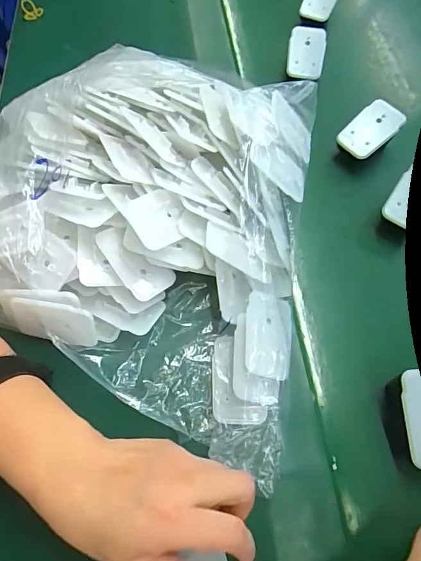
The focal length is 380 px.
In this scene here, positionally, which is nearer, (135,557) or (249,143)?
(135,557)

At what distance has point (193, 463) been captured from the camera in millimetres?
241

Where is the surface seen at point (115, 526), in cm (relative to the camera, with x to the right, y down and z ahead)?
(-5.3, 13.7, 21.0)

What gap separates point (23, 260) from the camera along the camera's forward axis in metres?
0.305

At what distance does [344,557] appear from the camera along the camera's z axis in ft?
0.860

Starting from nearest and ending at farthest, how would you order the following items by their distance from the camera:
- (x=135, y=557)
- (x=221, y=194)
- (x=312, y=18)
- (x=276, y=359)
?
(x=135, y=557), (x=276, y=359), (x=221, y=194), (x=312, y=18)

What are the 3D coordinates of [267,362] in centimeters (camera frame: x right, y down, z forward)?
(4.5, 6.4, 29.6)

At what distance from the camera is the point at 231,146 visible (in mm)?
335

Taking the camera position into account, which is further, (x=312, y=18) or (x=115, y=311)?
(x=312, y=18)

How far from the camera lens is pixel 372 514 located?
0.913ft

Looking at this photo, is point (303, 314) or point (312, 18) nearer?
point (303, 314)

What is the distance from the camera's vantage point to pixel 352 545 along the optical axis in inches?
10.51

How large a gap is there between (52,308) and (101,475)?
131 mm

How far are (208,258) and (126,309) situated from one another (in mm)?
81

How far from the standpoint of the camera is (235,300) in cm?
32.0

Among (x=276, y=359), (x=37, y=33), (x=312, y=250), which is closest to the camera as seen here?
(x=276, y=359)

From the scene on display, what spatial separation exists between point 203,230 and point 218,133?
9.0 cm

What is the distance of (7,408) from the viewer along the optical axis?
9.64 inches

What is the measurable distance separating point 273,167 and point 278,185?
16 mm

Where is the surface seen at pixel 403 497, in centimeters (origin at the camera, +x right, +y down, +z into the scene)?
(14.4, 16.2, 28.2)

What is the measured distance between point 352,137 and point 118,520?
0.396 metres

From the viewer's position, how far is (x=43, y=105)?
1.181 ft
